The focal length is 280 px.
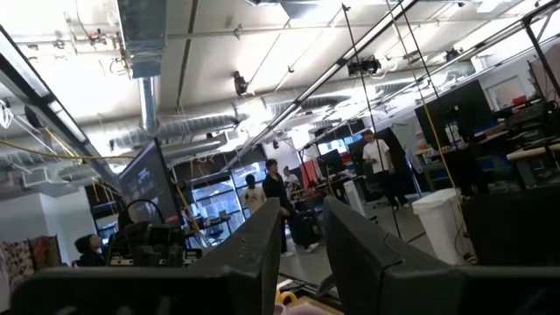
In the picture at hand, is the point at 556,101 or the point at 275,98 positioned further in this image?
the point at 275,98

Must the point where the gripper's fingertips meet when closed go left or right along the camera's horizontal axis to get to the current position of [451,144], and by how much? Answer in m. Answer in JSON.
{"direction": "right", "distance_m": 1.510}

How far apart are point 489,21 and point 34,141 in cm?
688.0

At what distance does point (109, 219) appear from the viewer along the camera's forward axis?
4.72 meters

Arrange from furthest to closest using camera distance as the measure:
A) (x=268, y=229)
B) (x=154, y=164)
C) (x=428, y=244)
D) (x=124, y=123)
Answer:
(x=124, y=123) → (x=428, y=244) → (x=154, y=164) → (x=268, y=229)

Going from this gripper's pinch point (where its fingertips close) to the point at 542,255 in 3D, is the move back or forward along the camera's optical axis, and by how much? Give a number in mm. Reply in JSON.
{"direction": "forward", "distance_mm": 1651}

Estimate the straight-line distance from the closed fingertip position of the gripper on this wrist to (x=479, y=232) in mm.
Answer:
2456

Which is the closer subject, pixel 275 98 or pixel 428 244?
pixel 428 244

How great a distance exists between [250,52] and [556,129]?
310.1 cm

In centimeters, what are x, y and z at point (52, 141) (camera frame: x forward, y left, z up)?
(356.5, 287.8, 23.4)

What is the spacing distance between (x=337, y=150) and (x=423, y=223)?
2.35m

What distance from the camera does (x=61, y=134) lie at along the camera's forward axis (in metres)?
3.13

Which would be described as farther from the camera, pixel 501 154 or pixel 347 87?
pixel 347 87

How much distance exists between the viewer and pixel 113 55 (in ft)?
9.17

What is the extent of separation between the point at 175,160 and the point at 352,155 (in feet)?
10.08

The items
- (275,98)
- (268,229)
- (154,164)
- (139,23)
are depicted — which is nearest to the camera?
(268,229)

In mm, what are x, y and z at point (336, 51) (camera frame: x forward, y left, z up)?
(4240, -869, 1628)

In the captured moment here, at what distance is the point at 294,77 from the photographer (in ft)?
14.98

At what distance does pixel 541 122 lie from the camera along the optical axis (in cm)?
222.9

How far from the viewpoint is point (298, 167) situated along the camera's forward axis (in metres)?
5.08

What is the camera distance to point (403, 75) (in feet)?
16.81

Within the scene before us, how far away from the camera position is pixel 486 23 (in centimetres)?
461.2

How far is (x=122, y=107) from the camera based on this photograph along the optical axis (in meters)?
3.69

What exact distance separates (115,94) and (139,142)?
82.6cm

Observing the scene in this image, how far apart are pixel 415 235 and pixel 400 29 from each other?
2.82m

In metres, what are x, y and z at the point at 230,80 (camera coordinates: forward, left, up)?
(4.061, 0.687, 1.129)

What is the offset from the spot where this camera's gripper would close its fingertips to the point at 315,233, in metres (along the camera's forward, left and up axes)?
(4.601, -0.603, -1.202)
